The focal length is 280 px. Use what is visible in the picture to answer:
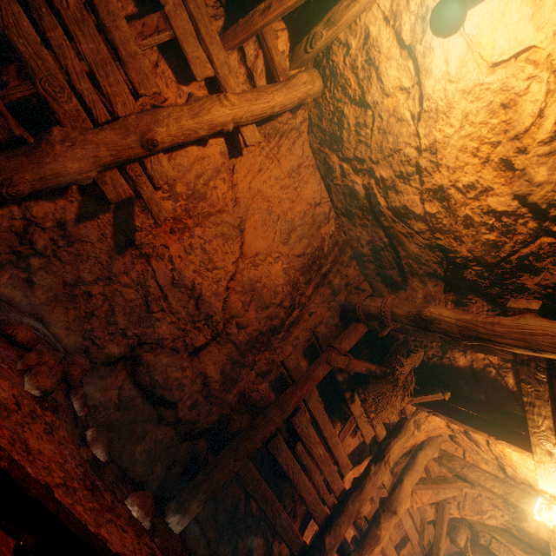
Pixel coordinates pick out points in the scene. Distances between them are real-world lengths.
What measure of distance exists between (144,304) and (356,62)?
3942mm

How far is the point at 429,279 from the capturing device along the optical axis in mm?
4324

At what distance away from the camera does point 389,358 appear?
5.13 metres

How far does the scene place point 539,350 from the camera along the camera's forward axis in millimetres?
2791

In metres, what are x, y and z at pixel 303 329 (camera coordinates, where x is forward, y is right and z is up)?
(4.77, 0.44, -0.89)

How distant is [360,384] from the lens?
499cm

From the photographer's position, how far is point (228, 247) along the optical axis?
3.94 m

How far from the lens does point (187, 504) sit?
10.3 feet

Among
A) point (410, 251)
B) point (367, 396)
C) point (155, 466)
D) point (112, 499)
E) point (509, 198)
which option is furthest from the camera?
point (367, 396)

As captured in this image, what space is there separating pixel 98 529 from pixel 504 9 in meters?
4.76

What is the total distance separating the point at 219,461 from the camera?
344 cm

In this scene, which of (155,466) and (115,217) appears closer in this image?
(115,217)

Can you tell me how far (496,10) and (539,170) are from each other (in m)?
1.44

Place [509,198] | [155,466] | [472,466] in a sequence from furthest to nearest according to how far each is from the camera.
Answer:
1. [472,466]
2. [155,466]
3. [509,198]

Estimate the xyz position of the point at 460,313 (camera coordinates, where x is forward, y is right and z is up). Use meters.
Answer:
(3.42, 2.25, -0.43)

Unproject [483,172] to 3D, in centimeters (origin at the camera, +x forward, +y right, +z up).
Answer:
(296, 219, 112)

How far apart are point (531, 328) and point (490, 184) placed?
155 cm

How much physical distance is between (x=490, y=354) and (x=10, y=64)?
609 cm

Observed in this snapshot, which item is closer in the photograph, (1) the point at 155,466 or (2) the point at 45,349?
(2) the point at 45,349

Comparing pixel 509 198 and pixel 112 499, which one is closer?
pixel 112 499

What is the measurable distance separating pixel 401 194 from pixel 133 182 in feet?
10.9

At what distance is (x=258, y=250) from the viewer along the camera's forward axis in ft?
13.9

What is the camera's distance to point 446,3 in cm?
190
